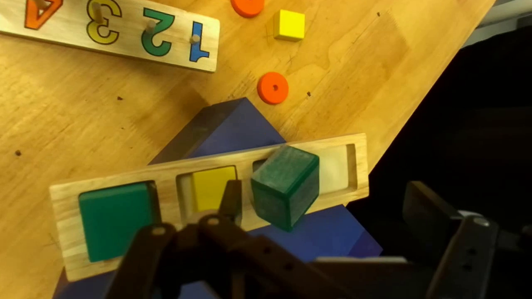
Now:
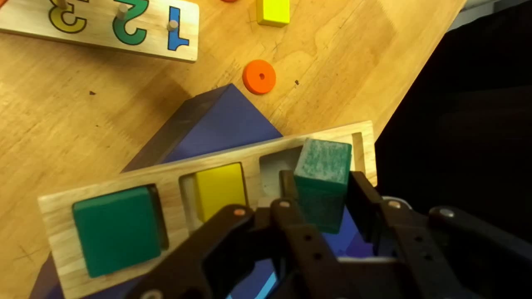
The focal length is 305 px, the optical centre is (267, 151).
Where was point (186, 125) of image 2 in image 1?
[202, 133]
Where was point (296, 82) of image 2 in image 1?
[308, 93]
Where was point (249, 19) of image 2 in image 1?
[266, 34]
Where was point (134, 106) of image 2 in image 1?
[157, 111]
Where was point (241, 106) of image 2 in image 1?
[252, 118]
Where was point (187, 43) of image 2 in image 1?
[207, 55]
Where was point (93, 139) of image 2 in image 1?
[118, 140]
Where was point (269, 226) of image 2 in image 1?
on the gripper
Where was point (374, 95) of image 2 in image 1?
[384, 109]
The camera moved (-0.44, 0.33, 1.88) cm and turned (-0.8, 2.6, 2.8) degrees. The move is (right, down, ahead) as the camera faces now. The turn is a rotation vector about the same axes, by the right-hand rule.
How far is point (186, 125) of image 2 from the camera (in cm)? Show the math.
In image 1: (202, 133)
Lens distortion: small
Without the rotation = (202, 133) rotated by (0.8, -2.6, -2.8) degrees = (186, 132)
Parallax in y = 132 − 125 = 7 px, too small to triangulate
Depth ≈ 19.9 cm
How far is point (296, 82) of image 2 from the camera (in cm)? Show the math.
In image 1: (308, 93)
Lens distortion: small
Without the rotation = (308, 93) rotated by (0.8, -2.6, -2.8) degrees = (291, 87)
Parallax in x = 291 − 296 = -5 px, too small to triangulate
Depth ≈ 36.1 cm
